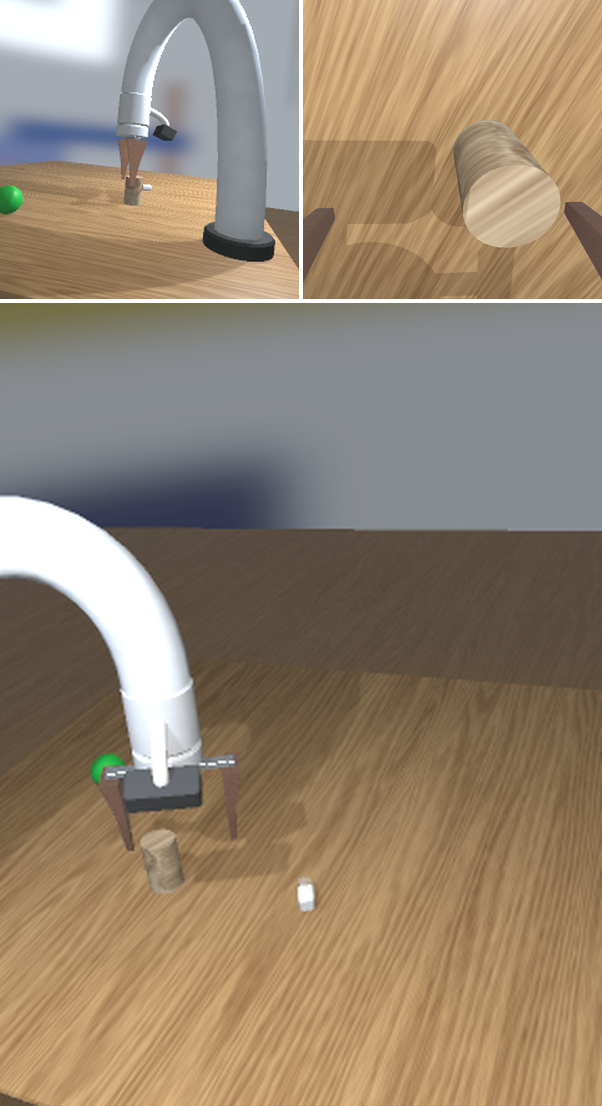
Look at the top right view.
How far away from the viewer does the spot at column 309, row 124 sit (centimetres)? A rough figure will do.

13 centimetres or so.

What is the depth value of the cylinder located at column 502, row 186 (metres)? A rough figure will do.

Approximately 0.09 metres.

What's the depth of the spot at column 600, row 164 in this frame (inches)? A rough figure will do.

6 inches or so.

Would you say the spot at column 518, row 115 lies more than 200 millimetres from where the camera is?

no

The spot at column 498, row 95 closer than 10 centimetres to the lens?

no

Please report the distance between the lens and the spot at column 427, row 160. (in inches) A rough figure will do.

Around 6 inches.

